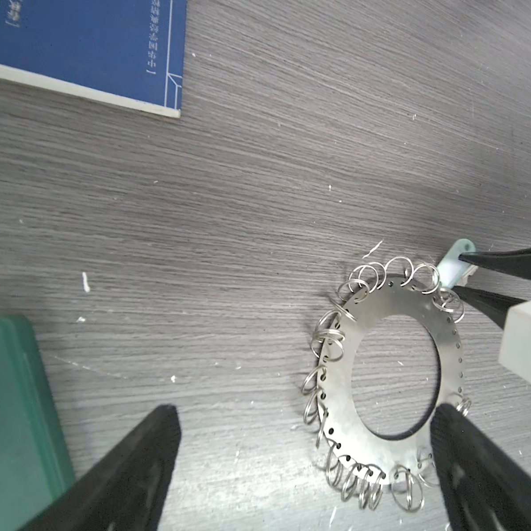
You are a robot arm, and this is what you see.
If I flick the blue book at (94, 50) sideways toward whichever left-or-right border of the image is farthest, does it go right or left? Right
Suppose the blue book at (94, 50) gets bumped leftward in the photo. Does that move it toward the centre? No
